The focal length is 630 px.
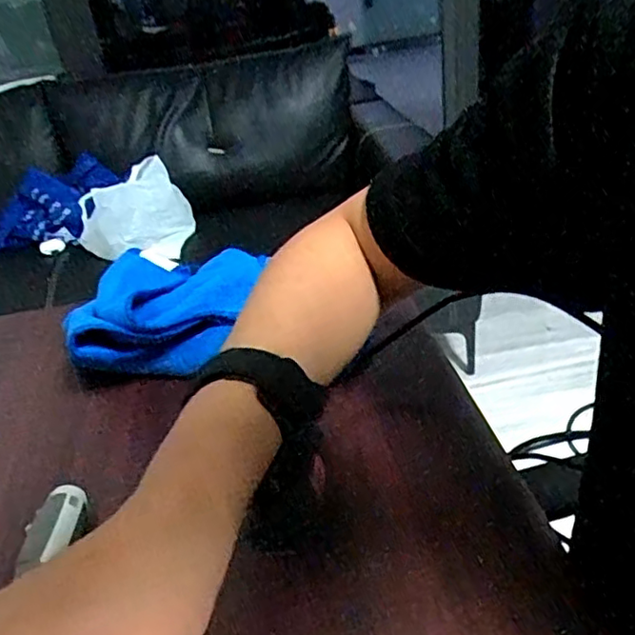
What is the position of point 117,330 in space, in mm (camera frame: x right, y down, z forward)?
(-144, 10, 454)

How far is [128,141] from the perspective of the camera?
1869 mm

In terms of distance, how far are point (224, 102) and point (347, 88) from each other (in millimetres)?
383

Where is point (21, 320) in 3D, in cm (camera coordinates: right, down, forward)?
(-30.4, 0.3, 64.5)

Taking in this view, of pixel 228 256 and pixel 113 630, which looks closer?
pixel 113 630

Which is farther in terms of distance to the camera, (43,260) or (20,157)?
(20,157)

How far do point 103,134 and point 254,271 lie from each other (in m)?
1.806

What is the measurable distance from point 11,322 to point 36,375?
124 millimetres

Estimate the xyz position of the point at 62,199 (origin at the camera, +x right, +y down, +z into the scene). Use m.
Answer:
(-0.780, -0.361, 1.921)

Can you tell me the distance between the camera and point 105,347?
18.26 inches

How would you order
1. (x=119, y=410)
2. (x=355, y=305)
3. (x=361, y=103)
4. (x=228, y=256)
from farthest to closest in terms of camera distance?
(x=361, y=103)
(x=228, y=256)
(x=119, y=410)
(x=355, y=305)

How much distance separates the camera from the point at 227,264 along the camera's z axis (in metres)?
0.524

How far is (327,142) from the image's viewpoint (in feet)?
6.652

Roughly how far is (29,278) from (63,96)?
0.639m

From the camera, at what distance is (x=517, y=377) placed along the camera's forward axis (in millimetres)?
1773

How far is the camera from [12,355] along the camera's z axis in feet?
1.897

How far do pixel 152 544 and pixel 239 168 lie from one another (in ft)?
6.328

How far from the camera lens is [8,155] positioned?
2.477 m

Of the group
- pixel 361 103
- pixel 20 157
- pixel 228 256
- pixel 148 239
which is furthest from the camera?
pixel 20 157

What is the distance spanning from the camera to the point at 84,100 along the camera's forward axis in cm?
214.0

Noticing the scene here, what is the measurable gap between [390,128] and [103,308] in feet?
6.139

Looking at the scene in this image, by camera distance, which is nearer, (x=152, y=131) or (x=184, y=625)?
(x=184, y=625)

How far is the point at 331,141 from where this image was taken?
2030 mm
